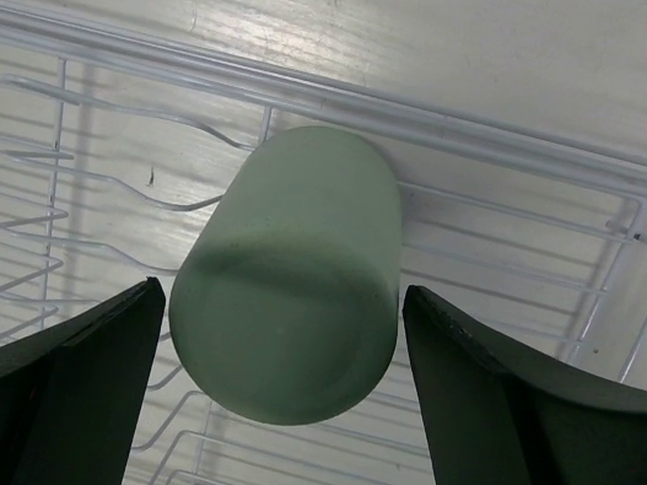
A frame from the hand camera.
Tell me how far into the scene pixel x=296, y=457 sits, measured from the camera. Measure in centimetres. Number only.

32.3

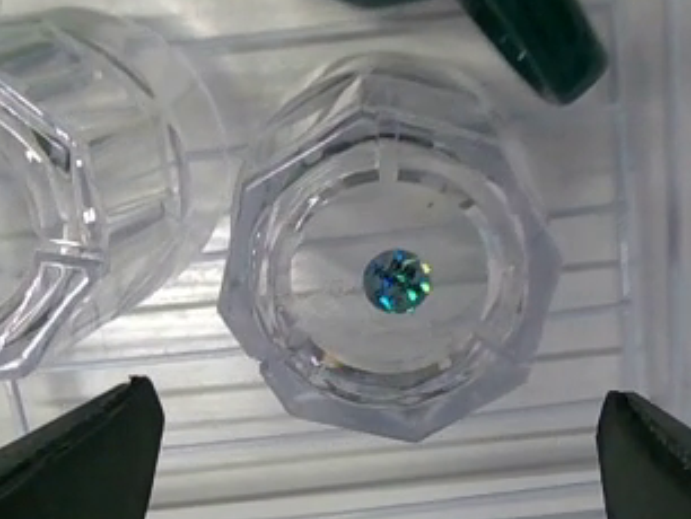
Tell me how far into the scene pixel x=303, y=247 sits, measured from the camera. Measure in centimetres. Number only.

17.0

